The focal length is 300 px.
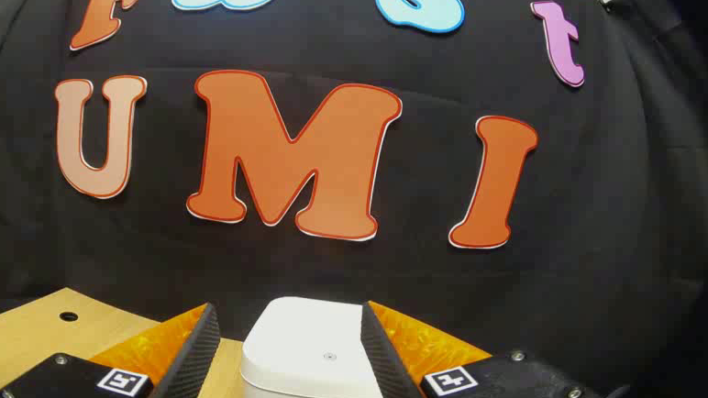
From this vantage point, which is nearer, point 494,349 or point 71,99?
point 71,99

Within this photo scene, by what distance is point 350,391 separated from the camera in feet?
0.788

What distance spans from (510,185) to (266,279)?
510 mm

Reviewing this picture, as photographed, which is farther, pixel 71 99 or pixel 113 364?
pixel 71 99

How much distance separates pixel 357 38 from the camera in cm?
44.9

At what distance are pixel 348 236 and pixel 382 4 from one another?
1.625 ft

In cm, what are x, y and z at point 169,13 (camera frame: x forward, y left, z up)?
(39.1, 34.8, 43.1)

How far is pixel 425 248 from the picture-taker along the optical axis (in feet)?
1.737

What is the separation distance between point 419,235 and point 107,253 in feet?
2.253

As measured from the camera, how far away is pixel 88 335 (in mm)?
389

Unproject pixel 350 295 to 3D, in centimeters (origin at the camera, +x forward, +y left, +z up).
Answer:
(54.6, -0.1, -21.3)

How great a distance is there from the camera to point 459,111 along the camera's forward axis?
1.594ft

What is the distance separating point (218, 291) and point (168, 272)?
122 millimetres

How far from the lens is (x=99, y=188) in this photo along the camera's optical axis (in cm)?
45.7

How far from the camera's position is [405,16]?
450mm

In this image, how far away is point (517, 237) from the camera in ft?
1.761

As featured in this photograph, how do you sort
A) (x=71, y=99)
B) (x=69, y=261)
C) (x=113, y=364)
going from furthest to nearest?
1. (x=69, y=261)
2. (x=71, y=99)
3. (x=113, y=364)
